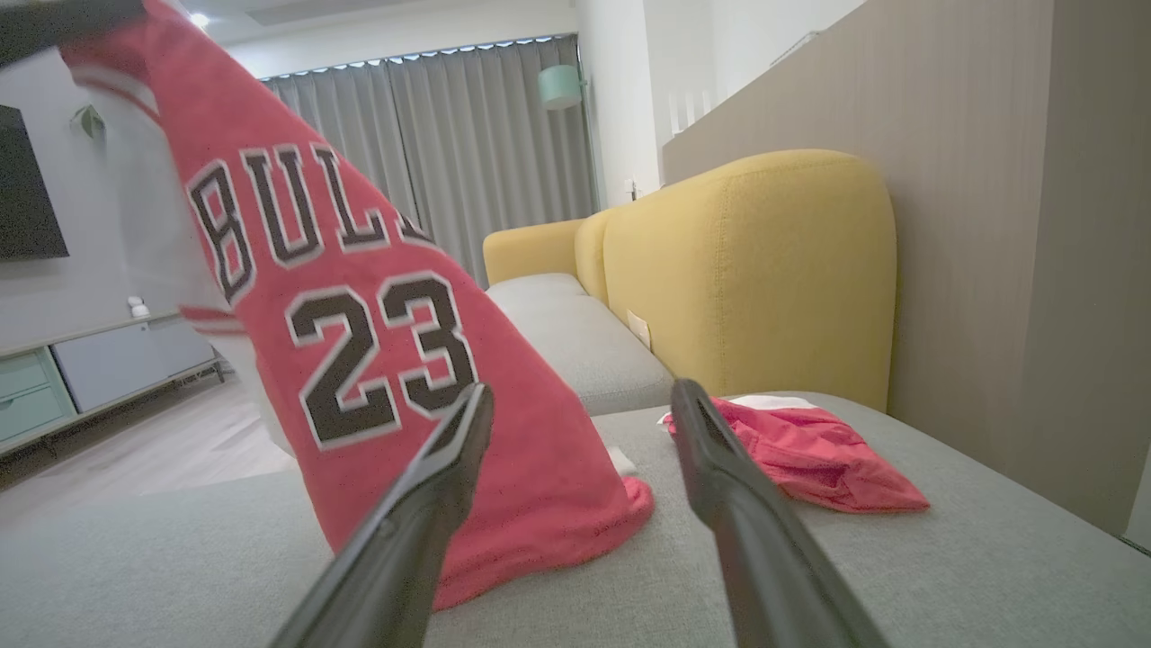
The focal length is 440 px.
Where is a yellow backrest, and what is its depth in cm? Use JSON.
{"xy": [749, 255], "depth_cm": 63.9}
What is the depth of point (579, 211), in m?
3.852
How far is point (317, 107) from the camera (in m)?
3.432
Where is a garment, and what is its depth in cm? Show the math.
Location: (373, 329)
Edge pixels: (111, 35), (532, 571)
Size in pixels = √((532 - 111)² + (571 - 35)²) = 682 px
True size ≈ 38.6 cm
Depth = focal length × true size / size in pixels = 440 × 38.6 / 682 = 24.9 cm
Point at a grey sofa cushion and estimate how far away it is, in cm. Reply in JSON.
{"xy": [589, 347], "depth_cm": 95.6}
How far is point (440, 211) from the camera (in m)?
3.738
